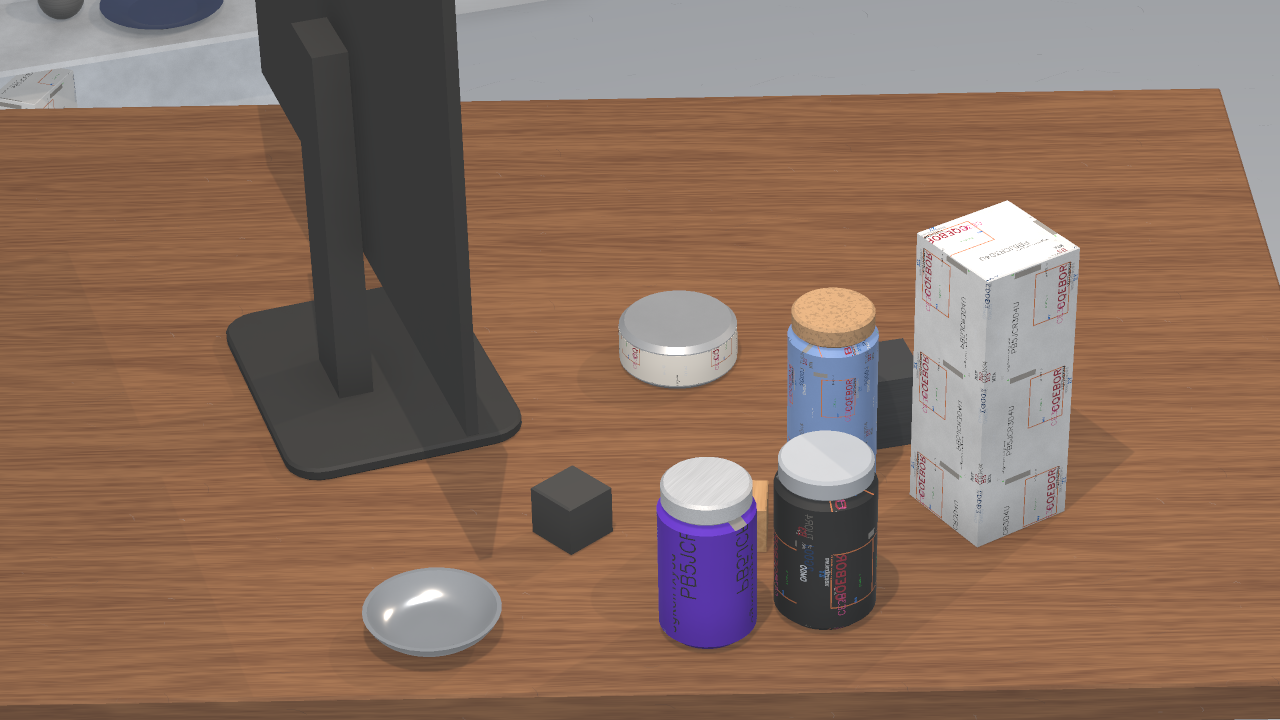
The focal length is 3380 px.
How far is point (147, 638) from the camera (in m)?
2.17
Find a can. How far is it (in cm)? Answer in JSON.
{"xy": [678, 339], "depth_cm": 239.6}
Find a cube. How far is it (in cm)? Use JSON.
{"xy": [571, 510], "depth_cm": 221.8}
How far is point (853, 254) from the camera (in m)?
2.56
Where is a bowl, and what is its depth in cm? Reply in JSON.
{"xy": [432, 611], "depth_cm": 218.2}
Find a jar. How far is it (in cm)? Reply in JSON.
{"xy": [707, 553], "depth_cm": 210.2}
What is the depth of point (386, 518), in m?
2.28
